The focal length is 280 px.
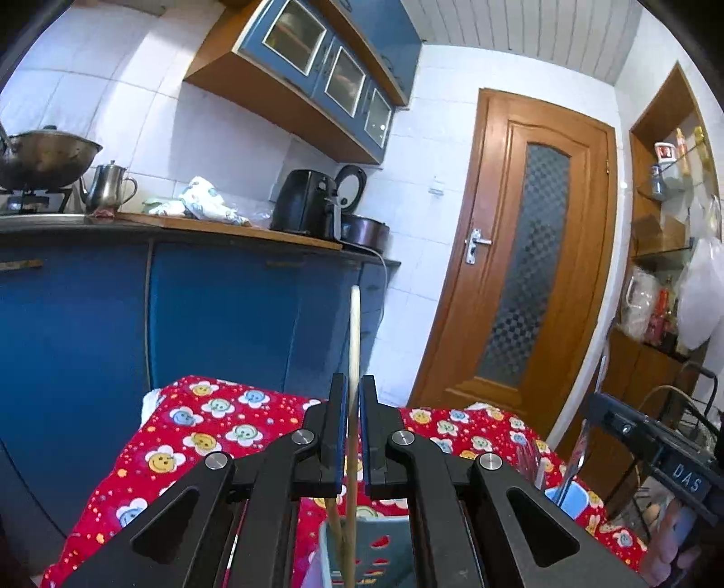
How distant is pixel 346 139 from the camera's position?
1143 mm

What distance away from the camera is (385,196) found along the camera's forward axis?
58.17 inches

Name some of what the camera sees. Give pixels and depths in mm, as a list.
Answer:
- chopstick [353, 344]: 130 mm

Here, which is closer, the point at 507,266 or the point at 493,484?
the point at 493,484

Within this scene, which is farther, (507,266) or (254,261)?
(507,266)

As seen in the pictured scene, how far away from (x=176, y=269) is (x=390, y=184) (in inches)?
51.65

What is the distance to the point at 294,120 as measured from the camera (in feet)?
3.263

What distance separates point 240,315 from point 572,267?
145.1 cm

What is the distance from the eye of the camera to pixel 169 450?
0.672 ft

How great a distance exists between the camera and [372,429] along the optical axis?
84 millimetres

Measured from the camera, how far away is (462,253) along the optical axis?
131.5 cm

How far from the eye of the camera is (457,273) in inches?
52.67

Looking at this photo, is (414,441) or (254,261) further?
(254,261)

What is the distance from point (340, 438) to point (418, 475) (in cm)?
2.8

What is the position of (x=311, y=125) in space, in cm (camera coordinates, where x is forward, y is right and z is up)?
(103.4, -19.4, 81.5)

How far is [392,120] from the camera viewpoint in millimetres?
1385

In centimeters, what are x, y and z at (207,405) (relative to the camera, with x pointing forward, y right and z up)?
(30.3, -18.7, -12.0)

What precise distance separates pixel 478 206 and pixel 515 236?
240 millimetres
